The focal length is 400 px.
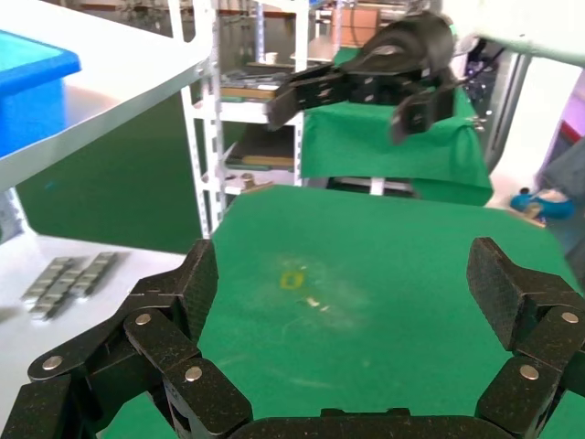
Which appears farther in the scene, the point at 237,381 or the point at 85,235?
the point at 85,235

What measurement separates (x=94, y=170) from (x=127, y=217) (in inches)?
24.79

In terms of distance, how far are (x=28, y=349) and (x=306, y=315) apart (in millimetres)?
428

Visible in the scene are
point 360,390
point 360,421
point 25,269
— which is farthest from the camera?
point 25,269

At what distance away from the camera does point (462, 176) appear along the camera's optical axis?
1.286 metres

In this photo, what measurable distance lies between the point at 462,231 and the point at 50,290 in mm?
742

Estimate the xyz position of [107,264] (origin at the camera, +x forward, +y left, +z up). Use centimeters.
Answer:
(77.0, 35.0, -8.6)

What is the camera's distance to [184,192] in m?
2.343

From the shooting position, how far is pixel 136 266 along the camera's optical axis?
78.2 centimetres

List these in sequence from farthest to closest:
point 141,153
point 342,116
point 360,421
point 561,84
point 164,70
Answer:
point 141,153
point 561,84
point 342,116
point 164,70
point 360,421

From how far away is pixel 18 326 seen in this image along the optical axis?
65.2 centimetres

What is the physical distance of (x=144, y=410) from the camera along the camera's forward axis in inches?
16.44

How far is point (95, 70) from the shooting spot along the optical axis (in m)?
0.542

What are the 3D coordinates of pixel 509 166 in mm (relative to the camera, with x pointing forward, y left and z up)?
(1999, -1126, 273)

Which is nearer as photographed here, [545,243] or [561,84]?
[545,243]

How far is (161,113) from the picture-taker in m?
3.444

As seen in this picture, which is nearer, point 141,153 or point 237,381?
point 237,381

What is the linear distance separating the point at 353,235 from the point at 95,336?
2.037ft

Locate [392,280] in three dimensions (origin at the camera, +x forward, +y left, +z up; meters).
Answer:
(0.604, -0.154, -0.093)

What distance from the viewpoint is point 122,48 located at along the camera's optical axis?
1.912ft

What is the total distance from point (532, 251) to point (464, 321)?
0.248m

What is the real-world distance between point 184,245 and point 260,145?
624mm

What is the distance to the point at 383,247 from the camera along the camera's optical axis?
67.4 cm
